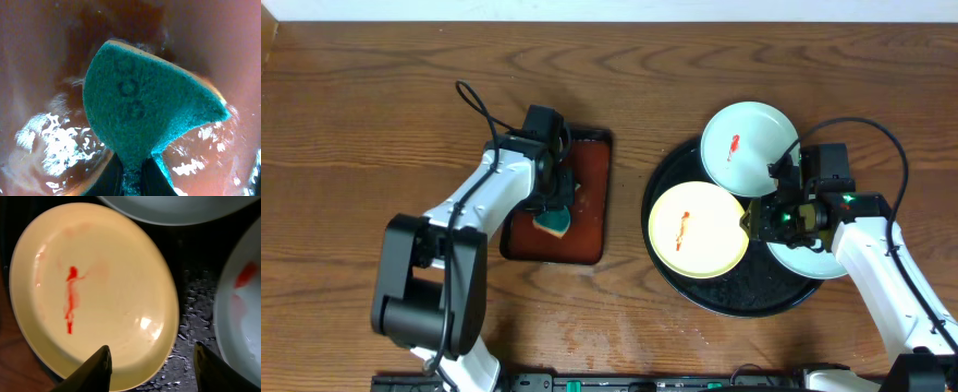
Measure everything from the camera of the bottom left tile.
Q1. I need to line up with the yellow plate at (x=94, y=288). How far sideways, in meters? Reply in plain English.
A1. For the fingers to line up with the yellow plate at (x=94, y=288), the hand should shift 0.053 m to the left.

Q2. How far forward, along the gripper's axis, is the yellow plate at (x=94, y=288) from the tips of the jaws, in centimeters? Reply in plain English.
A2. Along where the gripper points, the separation between its tips and the yellow plate at (x=94, y=288) is 9.0 cm.

